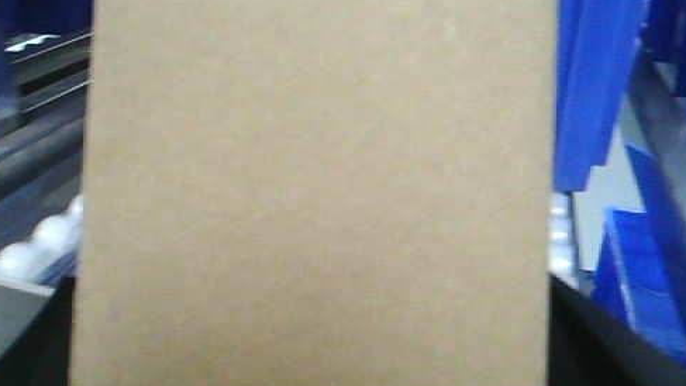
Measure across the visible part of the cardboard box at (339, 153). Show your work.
Real span ≈ 5.7 cm
Endpoints: (85, 146), (551, 160)
Apparent span = √((551 − 85)² + (160 − 146)²) = 466 px
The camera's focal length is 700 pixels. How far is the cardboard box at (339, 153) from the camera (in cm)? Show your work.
Distance from the camera = focal length × real span / apparent span = 700 × 5.7 / 466 = 8.6 cm
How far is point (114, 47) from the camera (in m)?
0.09
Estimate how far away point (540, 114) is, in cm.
8.4
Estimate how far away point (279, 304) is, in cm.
8.4
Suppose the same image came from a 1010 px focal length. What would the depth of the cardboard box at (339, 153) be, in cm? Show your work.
Distance from the camera = focal length × real span / apparent span = 1010 × 5.7 / 466 = 12.4 cm
